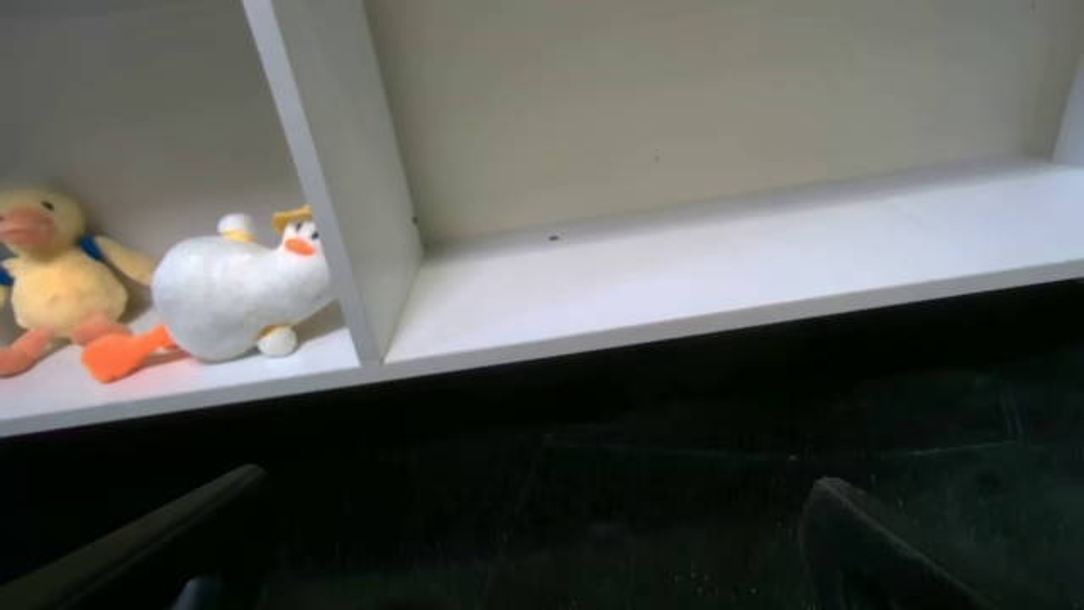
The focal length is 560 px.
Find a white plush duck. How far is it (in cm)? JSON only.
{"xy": [234, 288], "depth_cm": 33.4}
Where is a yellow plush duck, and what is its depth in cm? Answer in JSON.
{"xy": [70, 295], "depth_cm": 39.4}
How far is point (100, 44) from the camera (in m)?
0.394
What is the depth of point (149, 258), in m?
0.456
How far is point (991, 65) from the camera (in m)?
0.453
